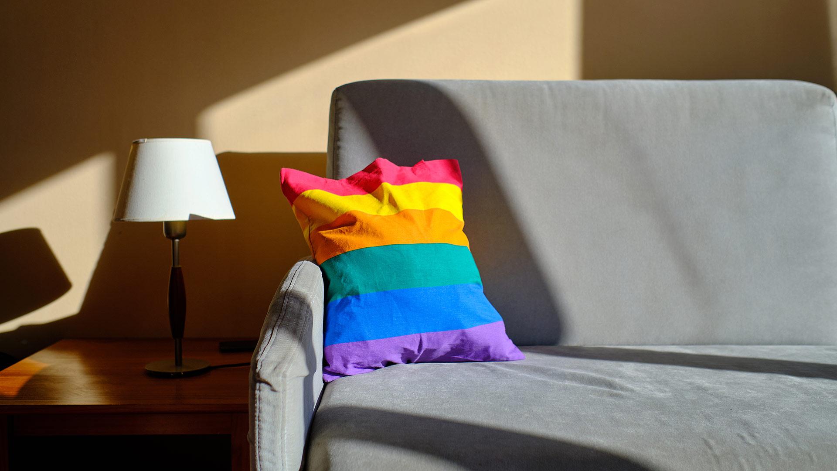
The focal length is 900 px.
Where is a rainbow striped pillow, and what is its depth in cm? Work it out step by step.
Position in the image: (396, 267)
Edge pixels: (344, 179), (450, 360)
Span in pixels = √((450 − 344)² + (360 − 179)²) = 210 px
Real span ≈ 41.3 cm
Depth = focal length × real span ÷ span in pixels = 900 × 41.3 ÷ 210 = 177.0 cm
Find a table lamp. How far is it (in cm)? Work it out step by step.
Position in the image: (173, 203)
Edge pixels: (170, 138), (178, 375)
Span in pixels = √((178 − 170)² + (375 − 138)²) = 237 px
Real span ≈ 49.7 cm
Depth = focal length × real span ÷ span in pixels = 900 × 49.7 ÷ 237 = 188.7 cm
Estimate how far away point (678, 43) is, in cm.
242.5
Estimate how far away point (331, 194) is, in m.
1.836
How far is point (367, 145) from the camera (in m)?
2.030
